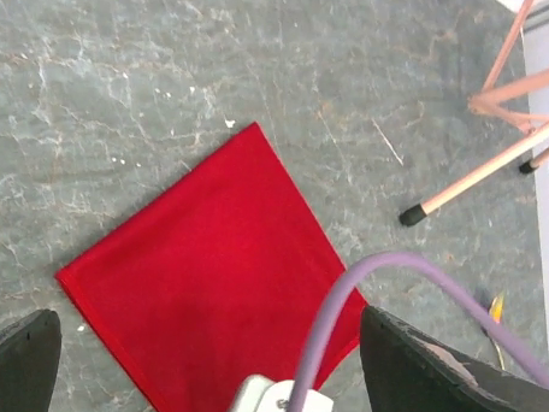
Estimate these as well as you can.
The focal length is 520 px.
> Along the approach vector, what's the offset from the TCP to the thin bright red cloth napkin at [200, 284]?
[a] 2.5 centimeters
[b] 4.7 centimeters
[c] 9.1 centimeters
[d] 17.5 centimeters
d
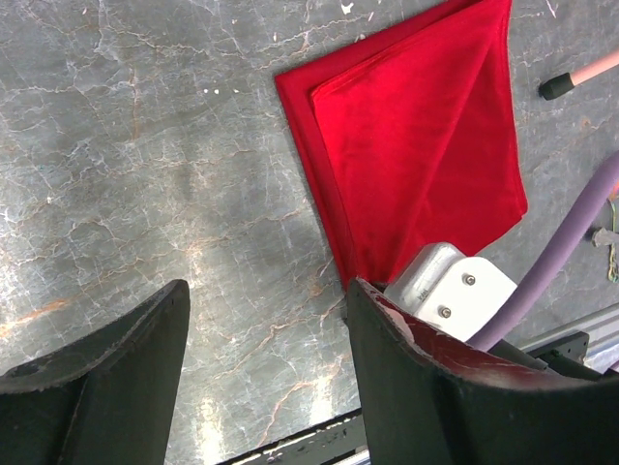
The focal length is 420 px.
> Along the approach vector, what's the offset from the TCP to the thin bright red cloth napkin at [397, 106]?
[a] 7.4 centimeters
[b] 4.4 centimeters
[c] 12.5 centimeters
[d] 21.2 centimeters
d
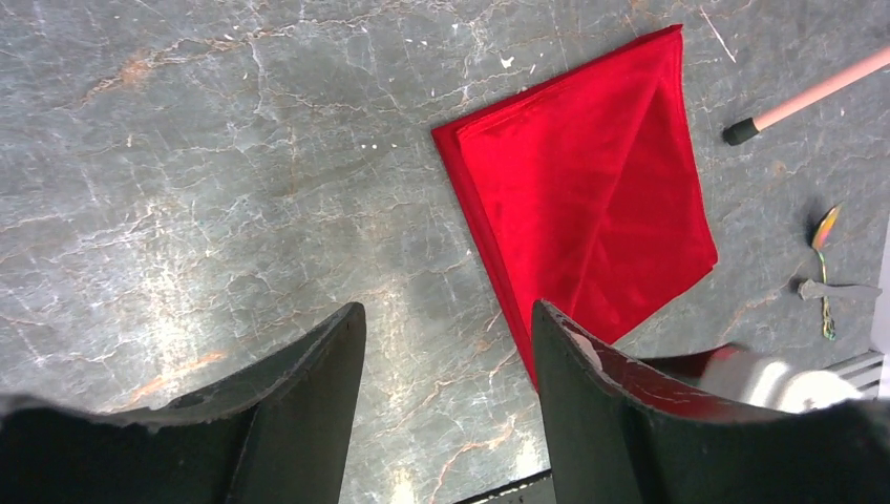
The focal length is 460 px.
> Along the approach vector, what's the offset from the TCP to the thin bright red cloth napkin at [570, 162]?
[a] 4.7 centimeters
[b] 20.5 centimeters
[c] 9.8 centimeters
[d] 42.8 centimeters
b
